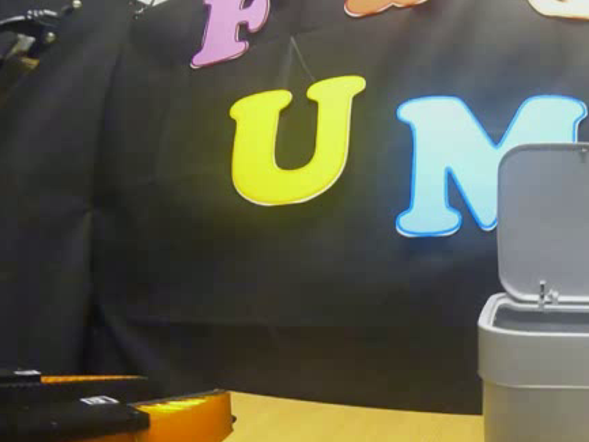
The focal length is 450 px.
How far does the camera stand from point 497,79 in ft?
2.46

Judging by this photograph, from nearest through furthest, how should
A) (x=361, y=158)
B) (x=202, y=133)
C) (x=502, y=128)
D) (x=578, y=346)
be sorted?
(x=578, y=346) → (x=502, y=128) → (x=361, y=158) → (x=202, y=133)

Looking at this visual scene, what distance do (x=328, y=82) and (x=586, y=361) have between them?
2.692ft

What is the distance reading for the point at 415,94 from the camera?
2.684ft

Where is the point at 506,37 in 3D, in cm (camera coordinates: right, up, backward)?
(37.1, 45.8, -76.2)

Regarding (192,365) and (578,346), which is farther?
(192,365)

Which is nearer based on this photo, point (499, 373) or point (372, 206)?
point (499, 373)

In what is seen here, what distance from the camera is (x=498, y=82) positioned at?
749 mm

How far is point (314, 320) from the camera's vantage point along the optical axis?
829 millimetres

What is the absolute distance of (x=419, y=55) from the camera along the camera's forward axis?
0.83m

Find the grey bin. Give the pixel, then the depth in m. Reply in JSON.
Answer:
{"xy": [588, 439], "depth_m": 0.227}

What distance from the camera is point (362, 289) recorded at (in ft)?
2.61

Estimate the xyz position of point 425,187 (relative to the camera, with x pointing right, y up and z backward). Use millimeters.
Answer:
(232, 73, -770)

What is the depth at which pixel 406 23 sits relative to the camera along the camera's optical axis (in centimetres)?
86.5

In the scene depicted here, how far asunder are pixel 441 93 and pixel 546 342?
0.67 meters

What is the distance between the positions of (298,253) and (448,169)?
13.20 inches

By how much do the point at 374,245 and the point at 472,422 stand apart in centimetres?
40.3

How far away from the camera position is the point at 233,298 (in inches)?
35.65
